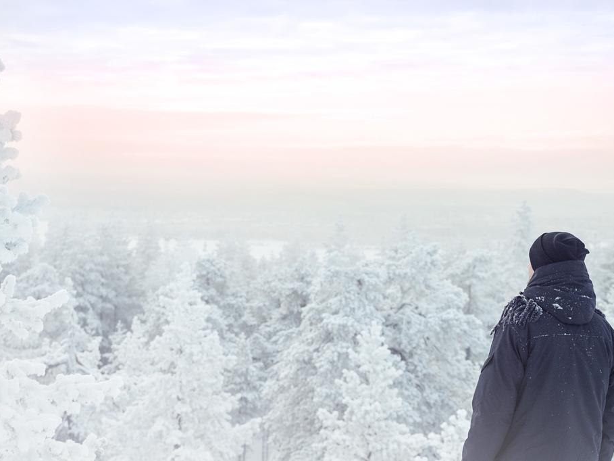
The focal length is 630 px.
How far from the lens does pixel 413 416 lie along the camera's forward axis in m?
19.2

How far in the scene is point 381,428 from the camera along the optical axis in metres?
13.8

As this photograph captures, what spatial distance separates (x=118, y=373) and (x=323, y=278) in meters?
7.19

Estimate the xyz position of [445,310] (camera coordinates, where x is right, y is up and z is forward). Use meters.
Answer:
(5.08, -2.94, 22.83)

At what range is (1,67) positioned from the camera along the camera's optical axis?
5681 mm

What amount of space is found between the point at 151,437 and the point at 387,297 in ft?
37.8

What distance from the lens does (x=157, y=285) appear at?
40.3 meters

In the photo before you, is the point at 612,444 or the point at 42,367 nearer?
the point at 612,444

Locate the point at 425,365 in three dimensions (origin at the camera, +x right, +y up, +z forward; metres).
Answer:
(4.24, -4.81, 22.22)

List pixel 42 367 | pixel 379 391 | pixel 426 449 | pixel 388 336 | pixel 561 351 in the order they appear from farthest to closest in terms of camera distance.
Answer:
pixel 388 336, pixel 426 449, pixel 379 391, pixel 42 367, pixel 561 351

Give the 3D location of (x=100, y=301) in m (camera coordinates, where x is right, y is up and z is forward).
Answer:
(-12.50, -4.32, 38.14)

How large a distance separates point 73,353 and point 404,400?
34.4 ft

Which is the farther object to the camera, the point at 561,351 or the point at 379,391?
the point at 379,391

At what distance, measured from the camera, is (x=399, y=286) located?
23676 mm

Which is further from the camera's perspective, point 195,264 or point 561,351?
point 195,264

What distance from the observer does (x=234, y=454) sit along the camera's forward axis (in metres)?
16.1

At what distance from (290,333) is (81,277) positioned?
722 inches

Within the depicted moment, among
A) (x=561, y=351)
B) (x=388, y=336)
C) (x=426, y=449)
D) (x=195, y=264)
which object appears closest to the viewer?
(x=561, y=351)

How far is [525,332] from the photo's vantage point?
3.23 m

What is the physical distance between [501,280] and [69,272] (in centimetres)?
2501

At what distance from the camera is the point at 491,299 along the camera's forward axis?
97.9 ft

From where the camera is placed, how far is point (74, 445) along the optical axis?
6186 millimetres

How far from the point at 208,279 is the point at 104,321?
12.1 m
